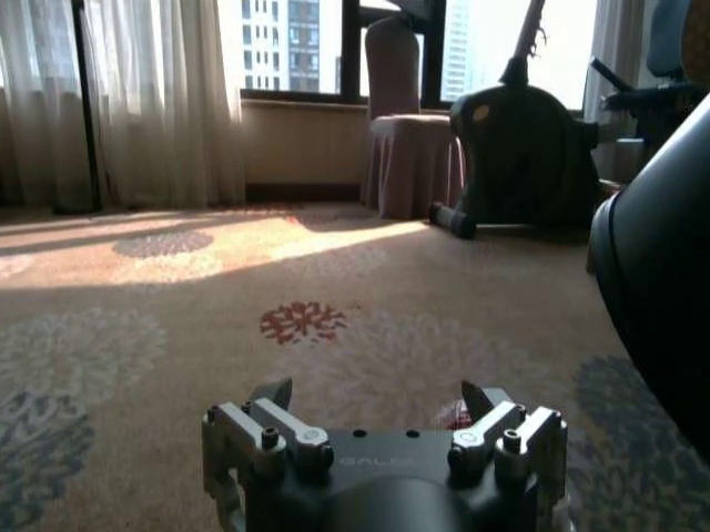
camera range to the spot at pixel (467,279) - 1.157 metres.
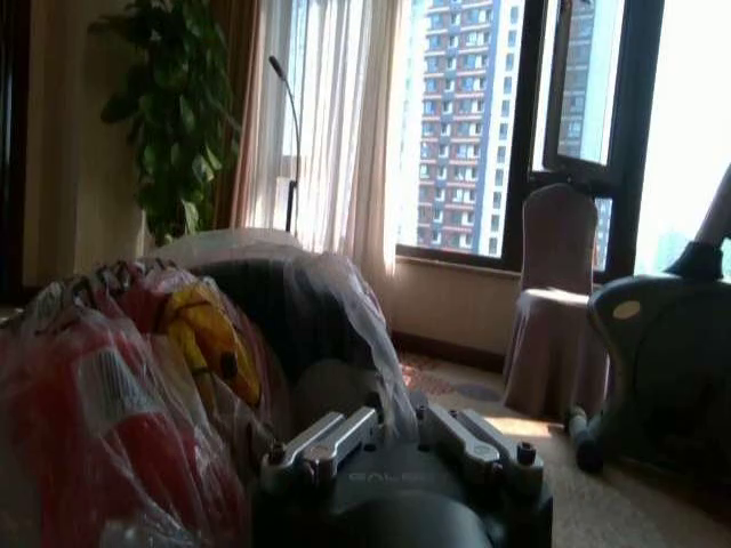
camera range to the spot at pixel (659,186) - 2.073 metres.
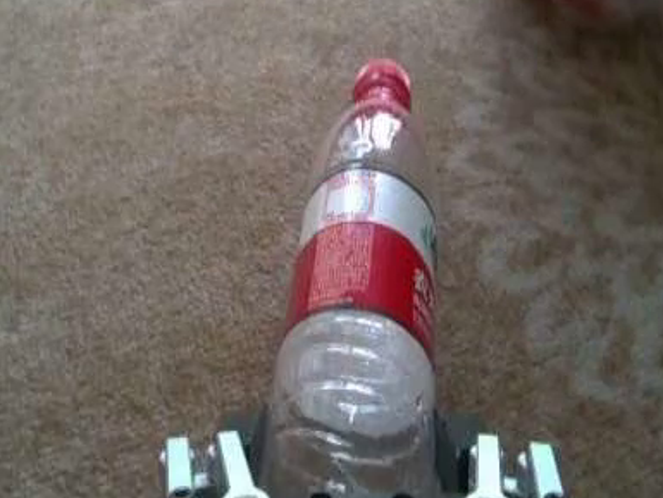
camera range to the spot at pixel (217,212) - 0.299 metres.
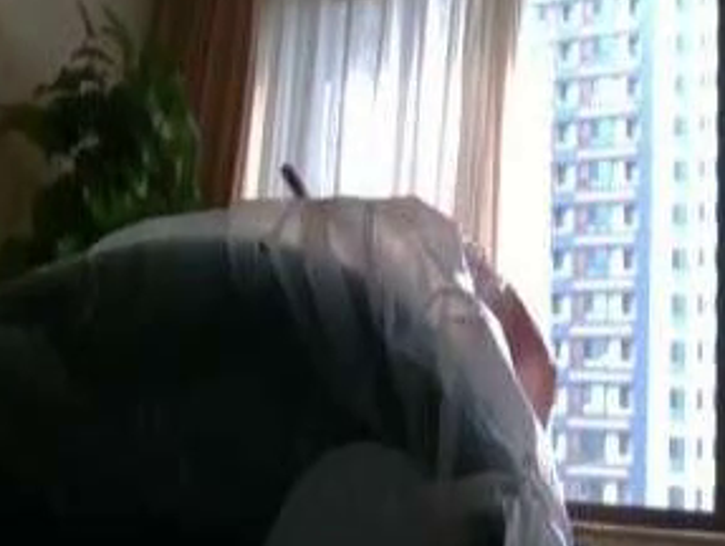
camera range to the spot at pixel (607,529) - 2.653 metres.
